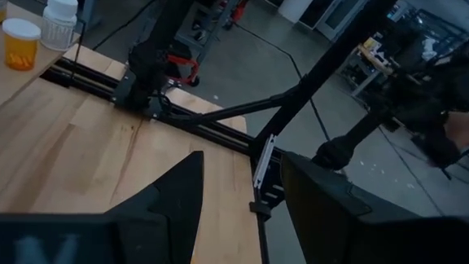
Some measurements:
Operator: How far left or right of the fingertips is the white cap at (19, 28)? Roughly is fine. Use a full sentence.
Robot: The arm's lateral step to align the jaws with the white cap at (19, 28) is 0.31 meters to the left.
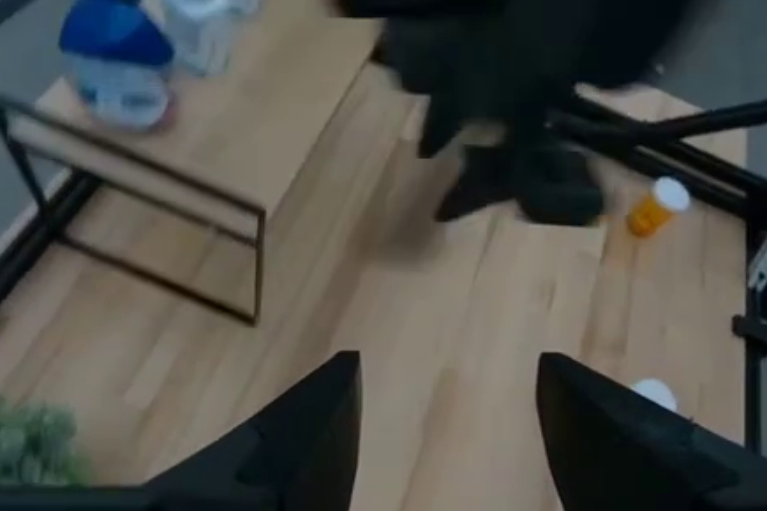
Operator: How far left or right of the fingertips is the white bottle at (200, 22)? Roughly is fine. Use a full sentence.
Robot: The arm's lateral step to align the jaws with the white bottle at (200, 22) is 0.17 meters to the left.
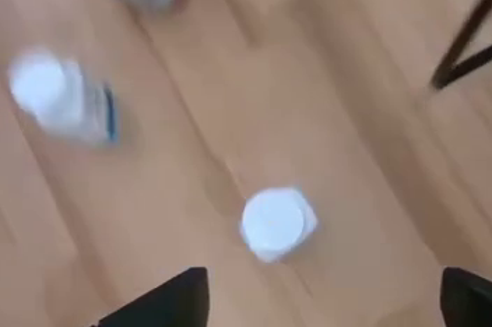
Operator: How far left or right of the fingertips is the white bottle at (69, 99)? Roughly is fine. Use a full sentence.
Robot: The arm's lateral step to align the jaws with the white bottle at (69, 99) is 0.16 meters to the left.
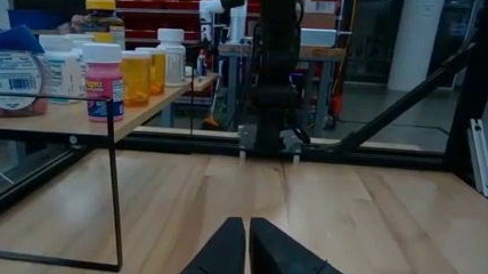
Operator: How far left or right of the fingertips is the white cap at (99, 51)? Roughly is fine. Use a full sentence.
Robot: The arm's lateral step to align the jaws with the white cap at (99, 51) is 0.13 meters to the left.
